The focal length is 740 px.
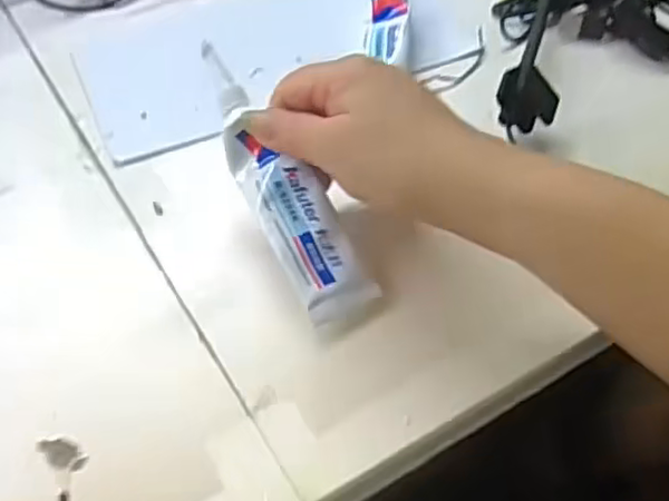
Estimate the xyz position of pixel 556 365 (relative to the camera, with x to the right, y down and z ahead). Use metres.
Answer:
(0.097, 0.050, 0.329)

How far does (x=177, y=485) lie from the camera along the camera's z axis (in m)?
0.298

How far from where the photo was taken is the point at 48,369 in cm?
33.0

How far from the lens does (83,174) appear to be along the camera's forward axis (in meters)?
0.403

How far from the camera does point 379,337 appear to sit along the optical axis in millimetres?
342

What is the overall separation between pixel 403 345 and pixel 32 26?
0.334 m

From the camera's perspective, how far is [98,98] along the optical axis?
437mm

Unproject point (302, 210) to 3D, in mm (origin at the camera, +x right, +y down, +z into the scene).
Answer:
(-15, -19, 352)

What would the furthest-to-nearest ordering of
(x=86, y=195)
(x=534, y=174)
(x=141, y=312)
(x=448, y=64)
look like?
(x=448, y=64) > (x=86, y=195) > (x=141, y=312) > (x=534, y=174)

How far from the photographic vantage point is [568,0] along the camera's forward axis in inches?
19.17

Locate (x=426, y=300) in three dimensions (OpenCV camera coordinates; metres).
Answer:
(0.043, 0.024, 0.353)

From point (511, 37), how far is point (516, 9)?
2.4 cm

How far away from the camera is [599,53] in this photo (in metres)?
0.462

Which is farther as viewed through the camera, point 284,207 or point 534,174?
point 284,207

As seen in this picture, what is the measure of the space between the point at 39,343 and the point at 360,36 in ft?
0.880

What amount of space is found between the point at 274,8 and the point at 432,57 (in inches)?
4.52

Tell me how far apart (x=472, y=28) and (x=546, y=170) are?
0.208 meters

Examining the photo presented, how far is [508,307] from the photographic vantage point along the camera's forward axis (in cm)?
34.7

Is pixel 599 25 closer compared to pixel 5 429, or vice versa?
pixel 5 429

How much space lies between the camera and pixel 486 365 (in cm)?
33.5

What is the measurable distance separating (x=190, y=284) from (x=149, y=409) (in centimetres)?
6.9

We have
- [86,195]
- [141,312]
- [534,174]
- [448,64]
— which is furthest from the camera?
[448,64]
